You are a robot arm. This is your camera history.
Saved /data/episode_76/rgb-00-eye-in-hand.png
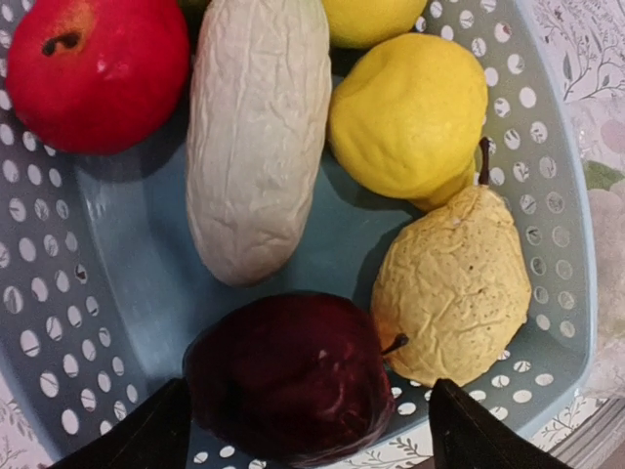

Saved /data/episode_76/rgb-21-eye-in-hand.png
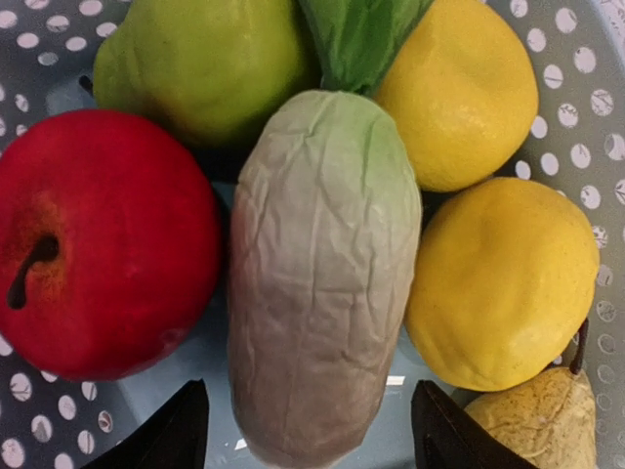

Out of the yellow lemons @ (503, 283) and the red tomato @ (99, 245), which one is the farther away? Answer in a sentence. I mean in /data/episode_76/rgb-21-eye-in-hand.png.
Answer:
Of the yellow lemons @ (503, 283) and the red tomato @ (99, 245), the more distant from the viewpoint is the yellow lemons.
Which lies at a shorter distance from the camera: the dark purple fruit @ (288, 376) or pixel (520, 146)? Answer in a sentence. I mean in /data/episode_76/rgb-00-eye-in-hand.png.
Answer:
Between the dark purple fruit @ (288, 376) and pixel (520, 146), the one that comes first in depth is the dark purple fruit @ (288, 376).
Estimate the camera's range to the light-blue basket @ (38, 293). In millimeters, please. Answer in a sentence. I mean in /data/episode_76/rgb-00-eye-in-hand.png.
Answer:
Relative to the camera, the light-blue basket @ (38, 293) sits at a depth of 88 millimetres.
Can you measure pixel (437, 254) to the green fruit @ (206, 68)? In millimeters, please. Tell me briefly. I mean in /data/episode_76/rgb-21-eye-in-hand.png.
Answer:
Straight-line distance, pixel (437, 254) to the green fruit @ (206, 68): 84 millimetres.
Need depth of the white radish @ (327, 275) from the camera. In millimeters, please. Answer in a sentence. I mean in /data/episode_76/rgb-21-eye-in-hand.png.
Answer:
By my estimate, the white radish @ (327, 275) is 69 millimetres from the camera.
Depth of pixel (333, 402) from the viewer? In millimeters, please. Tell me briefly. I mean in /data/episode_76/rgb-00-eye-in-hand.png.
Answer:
From the lens, pixel (333, 402) is about 91 millimetres away.
